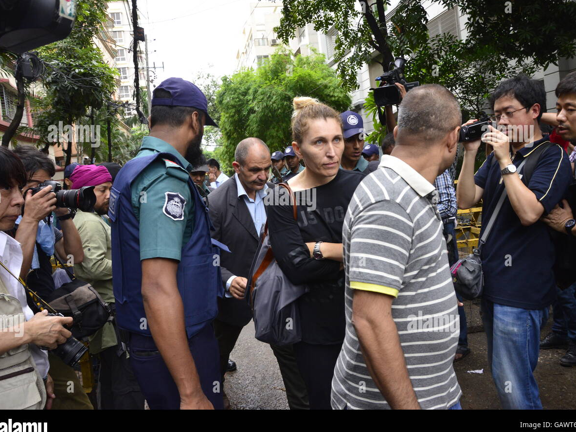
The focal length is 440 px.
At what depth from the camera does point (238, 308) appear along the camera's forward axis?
3.56 metres

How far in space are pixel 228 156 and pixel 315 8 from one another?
1969 centimetres

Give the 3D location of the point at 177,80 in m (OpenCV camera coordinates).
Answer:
(-0.54, -0.67, 2.18)

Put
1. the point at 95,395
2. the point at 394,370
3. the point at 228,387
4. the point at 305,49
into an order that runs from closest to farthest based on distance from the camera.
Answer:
the point at 394,370 → the point at 95,395 → the point at 228,387 → the point at 305,49

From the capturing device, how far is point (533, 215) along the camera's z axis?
2231mm

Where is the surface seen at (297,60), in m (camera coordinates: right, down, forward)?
(0.49, -8.47, 24.17)

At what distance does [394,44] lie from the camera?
635cm

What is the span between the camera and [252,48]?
64.6 metres

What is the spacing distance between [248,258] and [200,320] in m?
1.64

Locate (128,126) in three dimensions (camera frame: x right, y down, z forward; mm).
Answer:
(-14201, -7927, 39514)

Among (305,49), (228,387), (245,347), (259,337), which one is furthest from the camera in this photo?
(305,49)

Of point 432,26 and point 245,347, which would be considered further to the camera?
point 432,26

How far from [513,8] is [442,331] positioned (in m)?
5.88

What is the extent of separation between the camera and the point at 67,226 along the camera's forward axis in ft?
10.2

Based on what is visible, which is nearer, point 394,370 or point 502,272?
point 394,370

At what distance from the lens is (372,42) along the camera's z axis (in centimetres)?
675

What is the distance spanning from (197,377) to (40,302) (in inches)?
43.4

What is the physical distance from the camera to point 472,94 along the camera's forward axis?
6.81m

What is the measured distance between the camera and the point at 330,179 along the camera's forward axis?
2.35 m

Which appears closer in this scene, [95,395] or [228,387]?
[95,395]

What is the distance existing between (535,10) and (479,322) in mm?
4021

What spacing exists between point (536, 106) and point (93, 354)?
334cm

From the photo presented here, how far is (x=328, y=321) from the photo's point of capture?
221 cm
